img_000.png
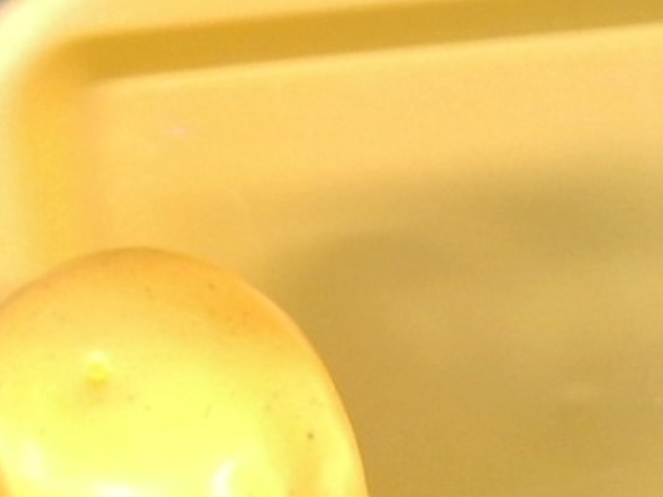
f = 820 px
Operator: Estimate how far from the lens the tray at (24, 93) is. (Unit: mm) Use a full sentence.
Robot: In this image, the depth of the tray at (24, 93) is roughly 193 millimeters.
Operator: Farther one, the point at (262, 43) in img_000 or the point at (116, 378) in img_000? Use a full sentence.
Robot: Of the two, the point at (262, 43) in img_000 and the point at (116, 378) in img_000, the farther is the point at (262, 43) in img_000.
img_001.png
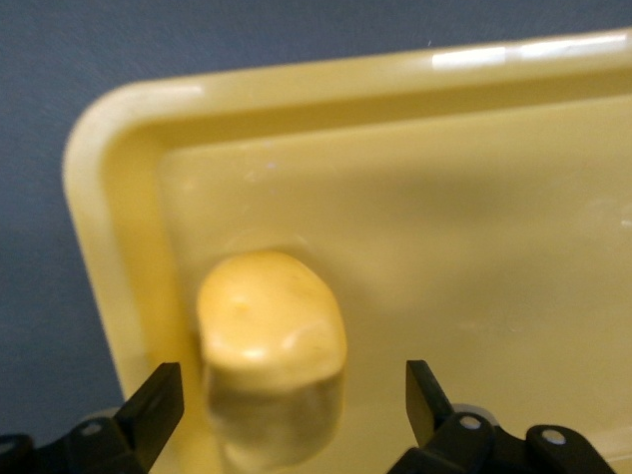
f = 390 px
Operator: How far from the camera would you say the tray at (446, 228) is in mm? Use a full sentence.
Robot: From where the picture was taken, the tray at (446, 228) is about 192 millimeters away.
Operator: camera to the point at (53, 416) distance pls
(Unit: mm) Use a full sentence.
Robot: The range from the camera to the point at (53, 416) is 201 millimeters.
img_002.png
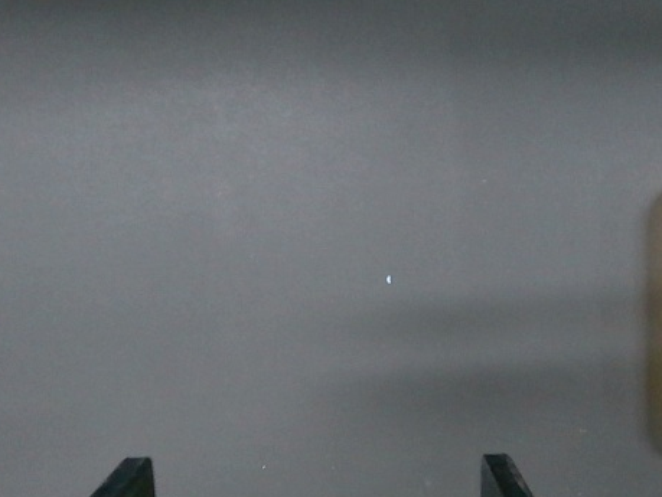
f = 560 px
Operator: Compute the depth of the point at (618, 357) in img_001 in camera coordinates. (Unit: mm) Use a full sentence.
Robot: The camera sees the point at (618, 357) in img_001 at a depth of 220 millimeters.
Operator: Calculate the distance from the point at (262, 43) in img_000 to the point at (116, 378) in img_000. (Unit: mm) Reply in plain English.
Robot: Straight-line distance, the point at (262, 43) in img_000 to the point at (116, 378) in img_000: 124 millimeters.
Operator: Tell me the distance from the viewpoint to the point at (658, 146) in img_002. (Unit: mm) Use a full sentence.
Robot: The point at (658, 146) in img_002 lies at roughly 490 millimeters from the camera.
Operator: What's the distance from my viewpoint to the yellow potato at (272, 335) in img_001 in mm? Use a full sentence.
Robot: The yellow potato at (272, 335) in img_001 is at a depth of 146 millimeters.
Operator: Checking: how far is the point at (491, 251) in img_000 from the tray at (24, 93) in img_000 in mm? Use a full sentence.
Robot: The straight-line distance between the point at (491, 251) in img_000 and the tray at (24, 93) in img_000 is 136 millimeters.
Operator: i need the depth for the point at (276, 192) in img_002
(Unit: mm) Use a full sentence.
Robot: The estimated depth of the point at (276, 192) in img_002 from the camera is 512 millimeters.
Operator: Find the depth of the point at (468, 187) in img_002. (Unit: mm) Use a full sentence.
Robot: From where the picture was taken, the point at (468, 187) in img_002 is about 502 millimeters away.
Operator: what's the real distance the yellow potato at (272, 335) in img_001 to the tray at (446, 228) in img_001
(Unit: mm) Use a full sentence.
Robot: The tray at (446, 228) in img_001 lies at a distance from the yellow potato at (272, 335) in img_001 of about 103 millimeters.
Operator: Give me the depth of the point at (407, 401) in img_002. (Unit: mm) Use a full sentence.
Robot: The distance from the camera to the point at (407, 401) in img_002 comes out to 522 millimeters.
